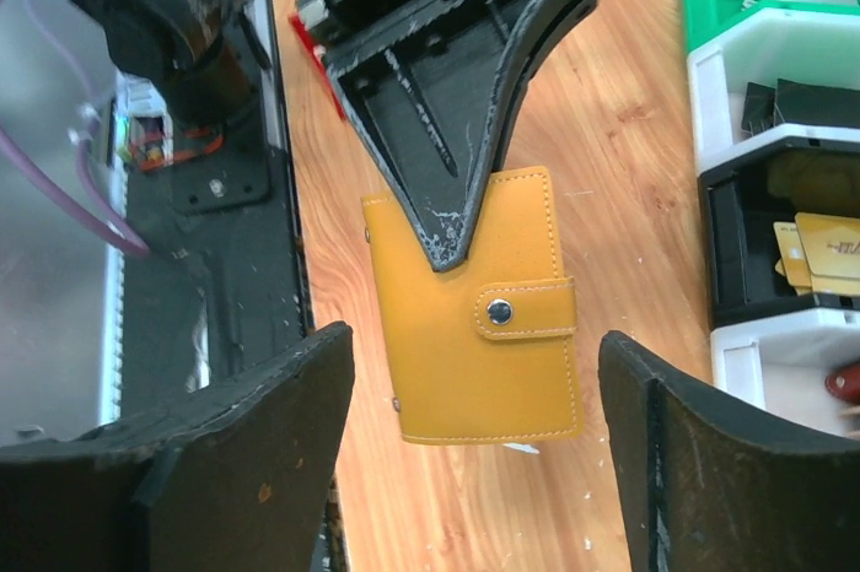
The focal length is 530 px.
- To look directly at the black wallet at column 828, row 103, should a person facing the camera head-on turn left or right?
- left
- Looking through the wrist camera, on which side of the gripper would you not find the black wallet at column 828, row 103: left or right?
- left
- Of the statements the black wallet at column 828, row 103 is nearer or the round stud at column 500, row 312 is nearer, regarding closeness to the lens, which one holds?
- the round stud is nearer
